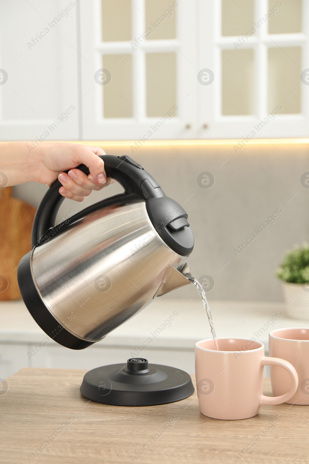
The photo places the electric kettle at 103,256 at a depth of 870 mm.
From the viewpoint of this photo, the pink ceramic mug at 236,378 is 836 mm away.
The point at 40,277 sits 879 mm from the camera.
